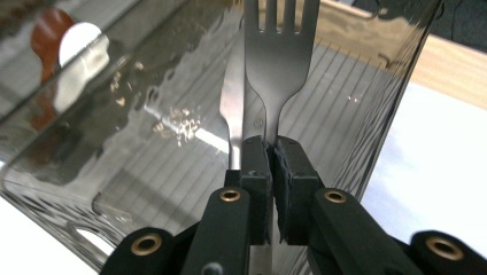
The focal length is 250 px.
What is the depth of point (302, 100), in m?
0.222
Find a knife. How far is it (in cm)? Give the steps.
Position in the image: (233, 80)
Endpoints: (221, 99), (244, 100)
Size in pixels = sqrt((244 - 221)^2 + (100 - 99)^2) = 23 px
Physical size: about 2.0 cm
Distance from the camera = focal length * physical size / size in pixels = 250 * 2.0 / 23 = 21.7 cm
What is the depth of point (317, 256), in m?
0.068
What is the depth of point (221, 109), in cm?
21.8
